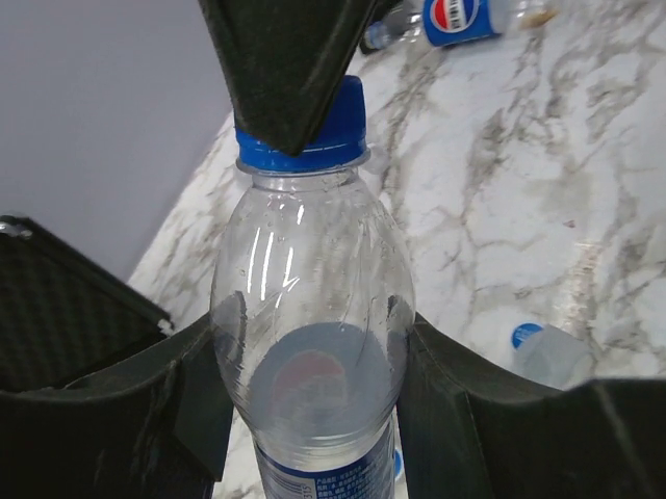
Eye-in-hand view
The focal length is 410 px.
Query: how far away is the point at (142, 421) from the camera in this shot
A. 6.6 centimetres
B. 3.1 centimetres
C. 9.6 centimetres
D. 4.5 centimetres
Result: A
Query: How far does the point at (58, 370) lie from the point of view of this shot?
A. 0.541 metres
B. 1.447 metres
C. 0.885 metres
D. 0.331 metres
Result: A
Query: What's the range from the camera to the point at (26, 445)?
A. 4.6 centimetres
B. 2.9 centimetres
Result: A
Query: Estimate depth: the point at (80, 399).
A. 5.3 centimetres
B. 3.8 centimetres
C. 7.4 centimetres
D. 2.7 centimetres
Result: A
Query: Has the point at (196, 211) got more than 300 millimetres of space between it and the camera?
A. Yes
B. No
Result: A
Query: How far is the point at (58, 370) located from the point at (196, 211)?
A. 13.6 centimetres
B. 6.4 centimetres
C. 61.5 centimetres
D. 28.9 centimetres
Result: D
